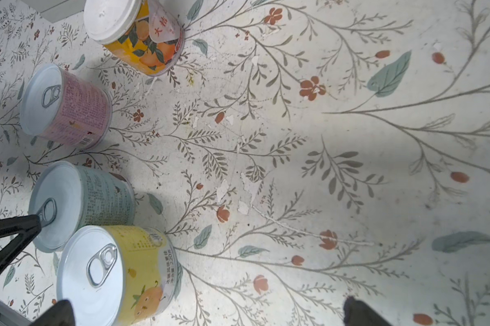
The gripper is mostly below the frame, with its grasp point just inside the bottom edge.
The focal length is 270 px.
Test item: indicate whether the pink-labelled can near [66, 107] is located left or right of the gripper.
Left, I think.

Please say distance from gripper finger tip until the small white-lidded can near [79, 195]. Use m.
Around 0.176 m, I'd say.

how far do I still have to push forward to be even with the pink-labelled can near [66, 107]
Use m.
Still 0.209 m.

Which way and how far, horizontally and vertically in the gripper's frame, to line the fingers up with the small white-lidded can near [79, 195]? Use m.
It's 0.108 m left and 0.042 m down.

